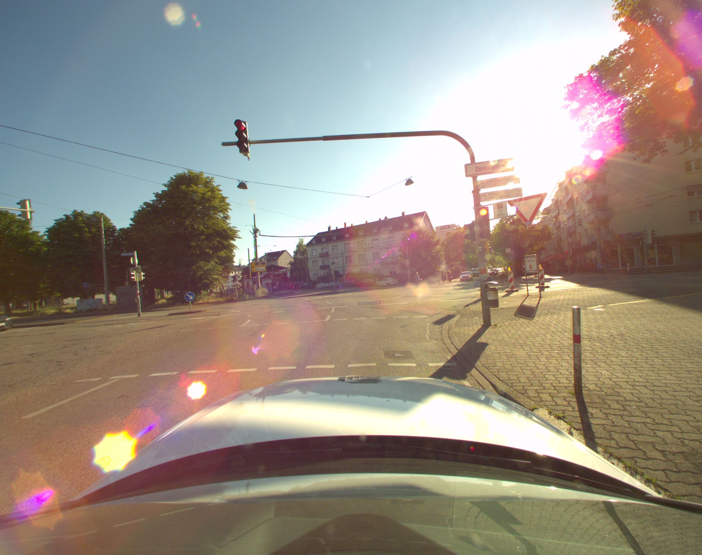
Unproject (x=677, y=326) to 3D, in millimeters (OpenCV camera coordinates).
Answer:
(6182, 967, 5054)

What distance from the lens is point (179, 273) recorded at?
109 ft

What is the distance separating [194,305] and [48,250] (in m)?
31.2

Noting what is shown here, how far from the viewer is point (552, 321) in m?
6.52

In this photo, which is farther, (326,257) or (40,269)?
(326,257)

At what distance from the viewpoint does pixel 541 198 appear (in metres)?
6.23

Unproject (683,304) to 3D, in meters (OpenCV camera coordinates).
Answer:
(8.72, 0.74, 6.98)

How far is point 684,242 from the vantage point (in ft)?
96.2

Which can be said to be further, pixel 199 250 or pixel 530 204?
pixel 199 250

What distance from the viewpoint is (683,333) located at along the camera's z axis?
4.64 metres

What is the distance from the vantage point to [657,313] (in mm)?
6242

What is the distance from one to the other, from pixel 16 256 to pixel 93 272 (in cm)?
784

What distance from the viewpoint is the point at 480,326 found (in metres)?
6.88

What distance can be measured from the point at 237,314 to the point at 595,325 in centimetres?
1365

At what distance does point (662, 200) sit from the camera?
29539mm

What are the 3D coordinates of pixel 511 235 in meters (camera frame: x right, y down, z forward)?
(23.46, -6.00, 39.60)

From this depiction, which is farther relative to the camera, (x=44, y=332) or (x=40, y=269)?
(x=40, y=269)

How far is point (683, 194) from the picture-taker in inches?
1132

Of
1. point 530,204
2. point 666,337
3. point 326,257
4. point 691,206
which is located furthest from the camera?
point 326,257

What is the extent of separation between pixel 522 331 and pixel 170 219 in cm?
3428

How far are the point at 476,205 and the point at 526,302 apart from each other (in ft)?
17.0

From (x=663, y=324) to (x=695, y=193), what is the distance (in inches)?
1558

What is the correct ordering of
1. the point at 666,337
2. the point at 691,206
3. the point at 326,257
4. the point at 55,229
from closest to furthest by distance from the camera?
the point at 666,337 → the point at 691,206 → the point at 55,229 → the point at 326,257
